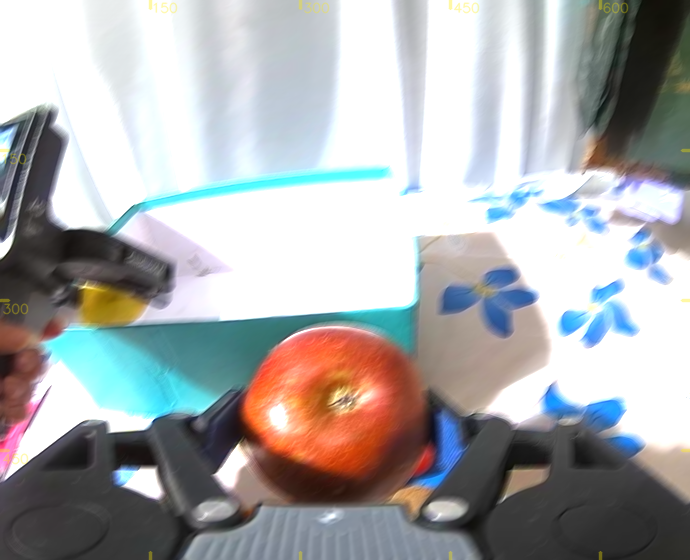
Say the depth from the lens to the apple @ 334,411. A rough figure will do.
Depth: 103 mm.
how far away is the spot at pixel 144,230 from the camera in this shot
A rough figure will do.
Approximately 409 mm.
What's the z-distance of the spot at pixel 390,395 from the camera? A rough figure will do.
107 mm from the camera.
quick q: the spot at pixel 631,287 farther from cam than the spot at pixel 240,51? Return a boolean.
False
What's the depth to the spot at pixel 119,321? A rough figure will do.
233 mm.
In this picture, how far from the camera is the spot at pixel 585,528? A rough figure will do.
Somewhere near 43 mm.
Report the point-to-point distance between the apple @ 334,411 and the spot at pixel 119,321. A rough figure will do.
Roughly 198 mm in a straight line.
